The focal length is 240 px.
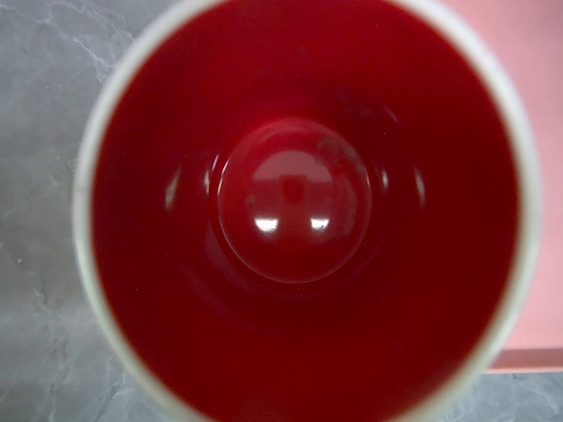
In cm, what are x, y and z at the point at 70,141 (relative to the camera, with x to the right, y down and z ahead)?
(-14.7, -4.6, 16.4)

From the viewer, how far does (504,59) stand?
0.167 metres

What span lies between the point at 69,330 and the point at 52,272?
39 mm

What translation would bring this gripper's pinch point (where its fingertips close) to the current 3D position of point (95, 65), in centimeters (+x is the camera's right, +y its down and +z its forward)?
(-12.9, -14.5, 6.9)

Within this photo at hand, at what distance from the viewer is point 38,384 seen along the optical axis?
164mm

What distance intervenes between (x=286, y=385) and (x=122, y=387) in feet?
0.536

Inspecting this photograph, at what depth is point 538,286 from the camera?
0.167m

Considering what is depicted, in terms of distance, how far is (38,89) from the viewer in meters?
0.164

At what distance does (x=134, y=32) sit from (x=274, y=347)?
208mm

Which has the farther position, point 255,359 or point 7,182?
point 7,182

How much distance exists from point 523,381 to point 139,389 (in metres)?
0.270

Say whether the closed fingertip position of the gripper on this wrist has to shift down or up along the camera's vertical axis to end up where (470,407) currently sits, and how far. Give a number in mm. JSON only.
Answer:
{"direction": "down", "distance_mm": 81}

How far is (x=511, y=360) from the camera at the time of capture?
16.3 cm

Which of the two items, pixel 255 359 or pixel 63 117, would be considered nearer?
pixel 255 359

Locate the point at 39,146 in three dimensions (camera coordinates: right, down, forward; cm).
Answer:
(-16.8, -4.2, 16.4)

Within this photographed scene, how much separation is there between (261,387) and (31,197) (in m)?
0.202

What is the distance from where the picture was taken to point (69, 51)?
0.164m

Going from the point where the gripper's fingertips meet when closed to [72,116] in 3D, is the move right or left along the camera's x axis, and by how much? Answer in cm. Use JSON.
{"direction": "left", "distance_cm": 14.5}

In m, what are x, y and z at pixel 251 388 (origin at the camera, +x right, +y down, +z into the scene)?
(-0.008, 0.044, 0.064)

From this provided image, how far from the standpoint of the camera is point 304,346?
0.262ft

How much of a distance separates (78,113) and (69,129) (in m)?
0.012

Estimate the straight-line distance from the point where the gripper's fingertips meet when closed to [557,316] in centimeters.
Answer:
20.9

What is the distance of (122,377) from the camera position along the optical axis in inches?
6.50

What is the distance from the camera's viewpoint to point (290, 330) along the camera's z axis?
8.8 centimetres
